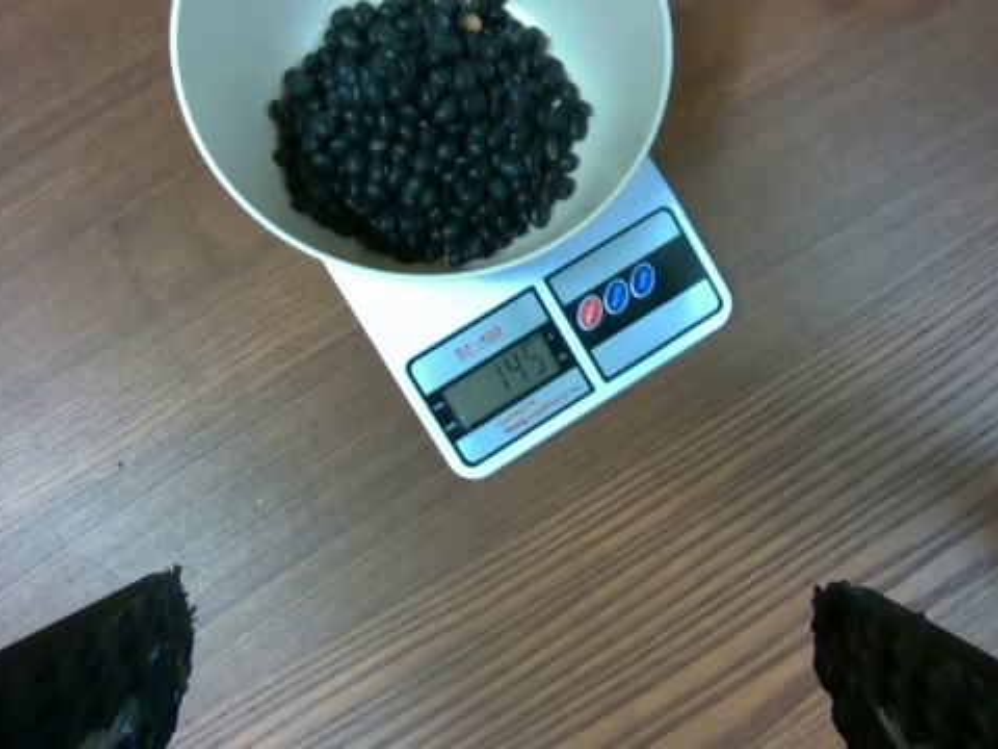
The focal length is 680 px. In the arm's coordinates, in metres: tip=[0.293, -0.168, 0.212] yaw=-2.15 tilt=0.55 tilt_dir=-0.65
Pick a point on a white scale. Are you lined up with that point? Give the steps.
White scale: at (514, 350)
Going straight down, the gripper lands at: (495, 491)
Error right in the picture ~ 0.008 m
Error up in the picture ~ 0.065 m
Picture right, in the arm's axes = (cos(yaw), sin(yaw)) = (cos(-2.15), sin(-2.15)) = (-0.547, -0.837)
Picture up, in the arm's axes = (-sin(yaw), cos(yaw)) = (0.837, -0.547)
Move = error right * picture right + error up * picture up = 0.008 * (-0.547, -0.837) + 0.065 * (0.837, -0.547) = (0.050, -0.042) m
New position = tip + move = (0.293, -0.168) + (0.050, -0.042) = (0.343, -0.210) m
Length of the move = sqrt(0.050**2 + (-0.042)**2) = 0.065 m
Lined up (within 0.02 m)? 0.065 >= 0.02, so no
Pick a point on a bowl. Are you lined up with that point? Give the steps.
Bowl: at (238, 40)
Going straight down, the gripper lands at: (495, 491)
Error right in the picture ~ -0.099 m
Error up in the picture ~ 0.171 m
Picture right, in the arm's axes = (cos(yaw), sin(yaw)) = (cos(-2.15), sin(-2.15)) = (-0.547, -0.837)
Picture up, in the arm's axes = (-sin(yaw), cos(yaw)) = (0.837, -0.547)
Move = error right * picture right + error up * picture up = -0.099 * (-0.547, -0.837) + 0.171 * (0.837, -0.547) = (0.197, -0.011) m
New position = tip + move = (0.293, -0.168) + (0.197, -0.011) = (0.490, -0.179) m
Length of the move = sqrt(0.197**2 + (-0.011)**2) = 0.197 m
Lined up (within 0.02 m)? 0.197 >= 0.02, so no
